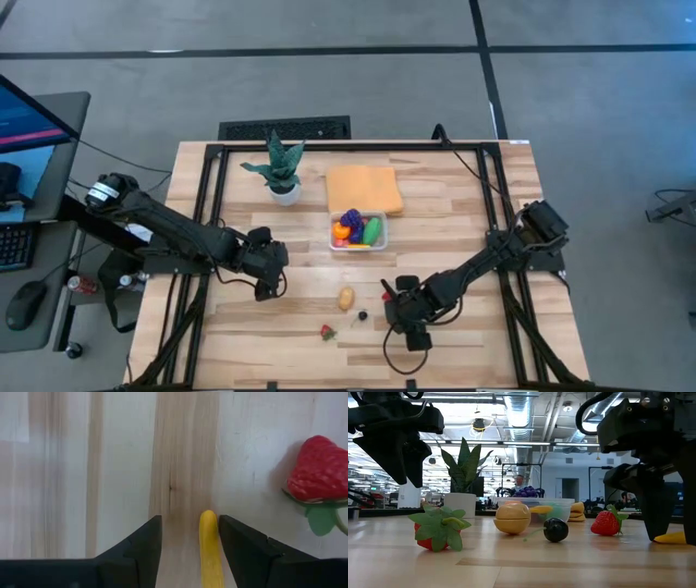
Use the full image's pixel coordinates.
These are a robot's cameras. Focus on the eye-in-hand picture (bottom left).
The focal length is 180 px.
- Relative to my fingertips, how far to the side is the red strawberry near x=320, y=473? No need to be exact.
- Right 2 inches
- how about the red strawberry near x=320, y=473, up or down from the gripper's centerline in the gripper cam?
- Up
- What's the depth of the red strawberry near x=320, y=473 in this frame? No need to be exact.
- Approximately 3 inches
